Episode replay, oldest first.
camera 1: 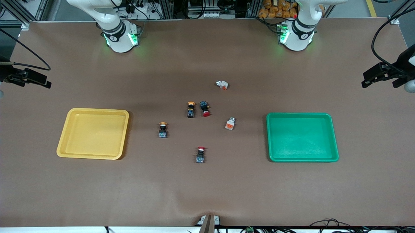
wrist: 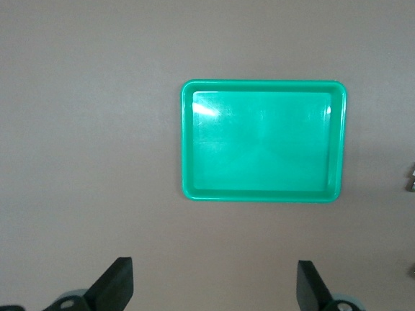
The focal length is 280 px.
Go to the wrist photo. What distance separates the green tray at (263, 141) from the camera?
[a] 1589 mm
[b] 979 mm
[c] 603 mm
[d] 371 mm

[c]

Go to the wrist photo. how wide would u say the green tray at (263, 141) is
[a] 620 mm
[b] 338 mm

[b]

